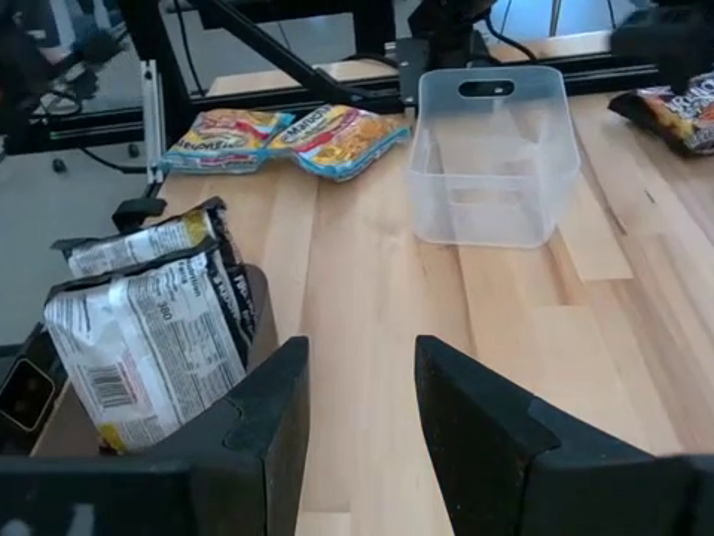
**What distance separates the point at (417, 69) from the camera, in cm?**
Roughly 65.4cm from the viewpoint.

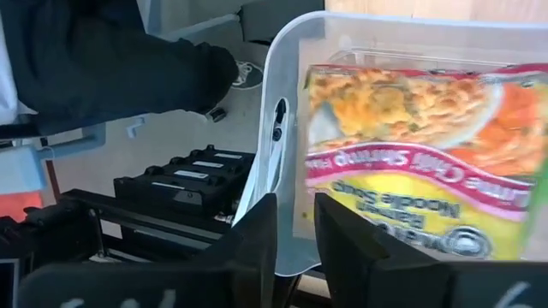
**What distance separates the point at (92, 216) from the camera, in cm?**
Roughly 30.0cm from the viewpoint.

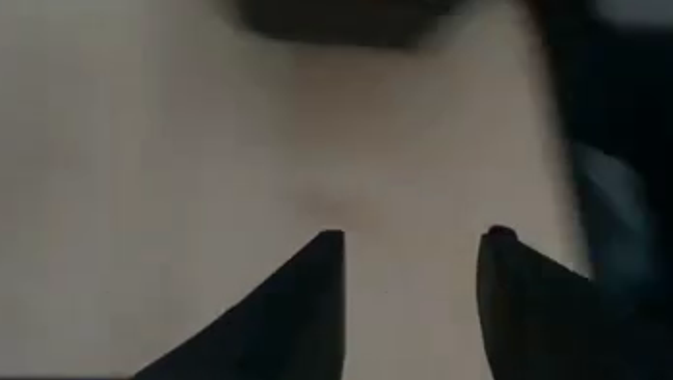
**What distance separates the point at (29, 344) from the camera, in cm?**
Roughly 24.6cm from the viewpoint.

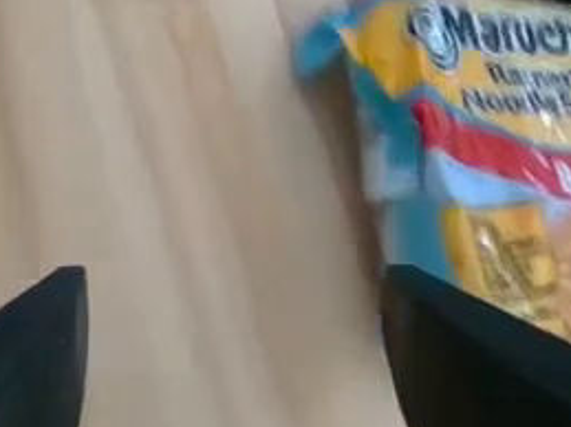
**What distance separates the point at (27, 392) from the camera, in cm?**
Roughly 7.1cm from the viewpoint.

